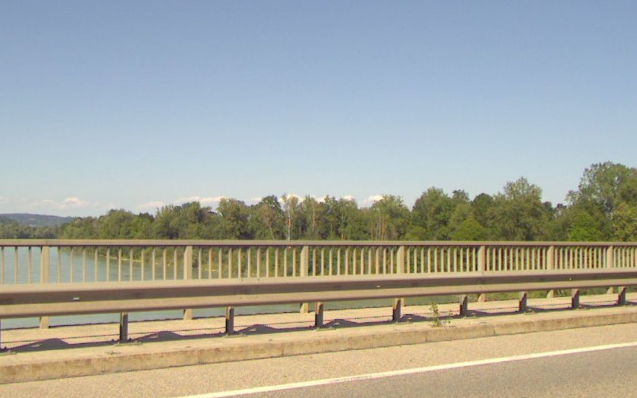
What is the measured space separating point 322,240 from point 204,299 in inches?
126

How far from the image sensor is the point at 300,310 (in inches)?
386

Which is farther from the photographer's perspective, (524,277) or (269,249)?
(524,277)

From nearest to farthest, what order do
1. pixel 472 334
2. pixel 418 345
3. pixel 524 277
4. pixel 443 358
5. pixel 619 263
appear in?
pixel 443 358 → pixel 418 345 → pixel 472 334 → pixel 524 277 → pixel 619 263

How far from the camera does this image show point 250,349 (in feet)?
24.8

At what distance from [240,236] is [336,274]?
1.55 metres

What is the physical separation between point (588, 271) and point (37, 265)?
8619 mm

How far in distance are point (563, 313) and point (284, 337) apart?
16.9ft

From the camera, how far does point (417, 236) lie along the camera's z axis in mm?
11679

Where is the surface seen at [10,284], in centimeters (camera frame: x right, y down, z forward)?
(-280, 75, 613)

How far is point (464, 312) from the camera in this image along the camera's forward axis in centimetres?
1044

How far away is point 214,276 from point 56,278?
1.75 m

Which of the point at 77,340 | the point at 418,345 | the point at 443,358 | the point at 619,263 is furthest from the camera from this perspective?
the point at 619,263

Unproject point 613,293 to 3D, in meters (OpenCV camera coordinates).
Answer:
(5.01, 1.58, 13.21)

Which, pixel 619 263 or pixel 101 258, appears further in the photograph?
pixel 619 263

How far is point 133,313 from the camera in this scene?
341 inches

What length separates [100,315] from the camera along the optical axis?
8.34 meters

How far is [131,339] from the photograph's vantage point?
7.08 metres

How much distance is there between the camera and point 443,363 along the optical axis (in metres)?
7.60

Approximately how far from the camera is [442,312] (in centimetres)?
985

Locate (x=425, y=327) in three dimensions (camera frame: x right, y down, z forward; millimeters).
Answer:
(1323, 1573, 9304)

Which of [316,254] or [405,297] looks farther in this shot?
[405,297]

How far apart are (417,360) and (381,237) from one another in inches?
149
